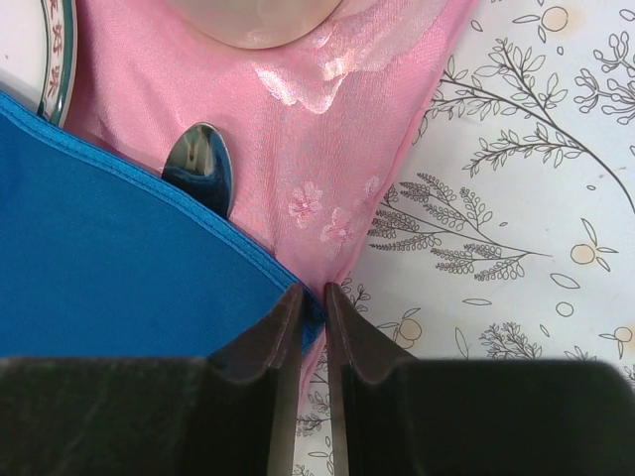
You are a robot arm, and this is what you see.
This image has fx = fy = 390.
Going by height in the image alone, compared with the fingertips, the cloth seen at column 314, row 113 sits higher.
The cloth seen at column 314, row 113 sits 15.4 cm from the camera.
